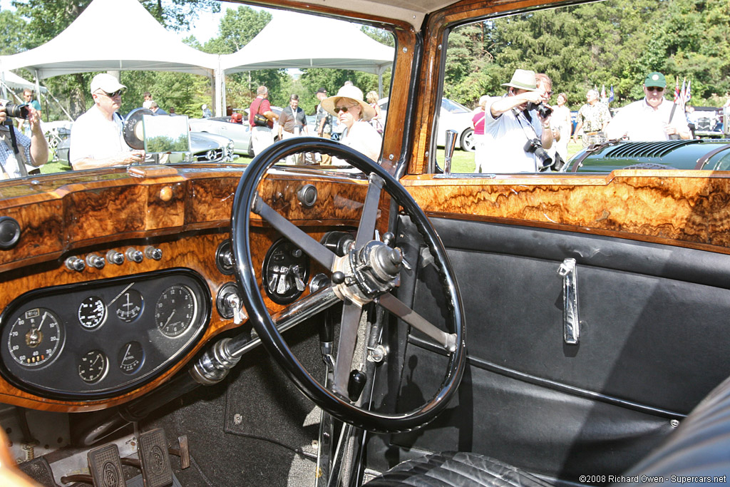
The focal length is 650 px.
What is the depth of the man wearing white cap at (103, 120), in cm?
170.5
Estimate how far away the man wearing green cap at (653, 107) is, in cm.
240.8
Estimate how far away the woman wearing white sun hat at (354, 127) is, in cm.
217.8
